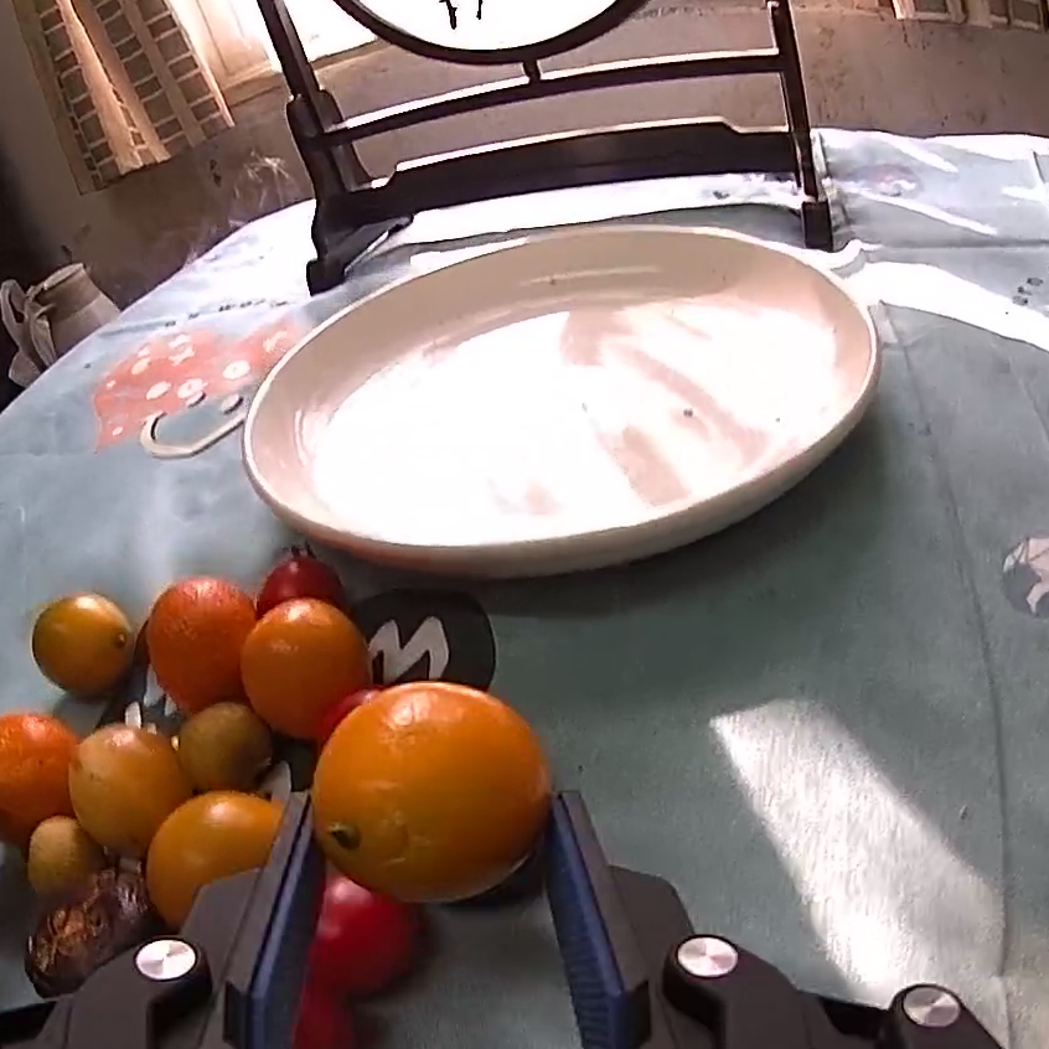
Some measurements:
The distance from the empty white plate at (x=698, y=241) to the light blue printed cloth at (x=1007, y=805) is 30.1cm.
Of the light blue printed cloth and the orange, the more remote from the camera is the light blue printed cloth.
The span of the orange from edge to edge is 3.4cm.
